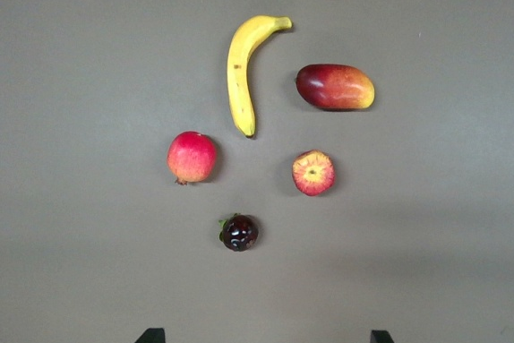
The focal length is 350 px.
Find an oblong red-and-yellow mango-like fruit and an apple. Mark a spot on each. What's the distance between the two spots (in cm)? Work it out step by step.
Oblong red-and-yellow mango-like fruit: pixel (331, 87), depth ≈ 51.2 cm
Apple: pixel (313, 168), depth ≈ 52.4 cm
Offset in the image plane ≈ 12.2 cm
Depth offset = 52.4 − 51.2 = 1.2 cm
Distance = √(offset in the image plane² + depth offset²) = √(12.2² + 1.2²) = 12.3 cm
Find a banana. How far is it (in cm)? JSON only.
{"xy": [255, 30], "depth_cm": 52.5}
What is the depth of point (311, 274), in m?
0.62
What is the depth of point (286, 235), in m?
0.61
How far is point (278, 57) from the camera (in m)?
0.56
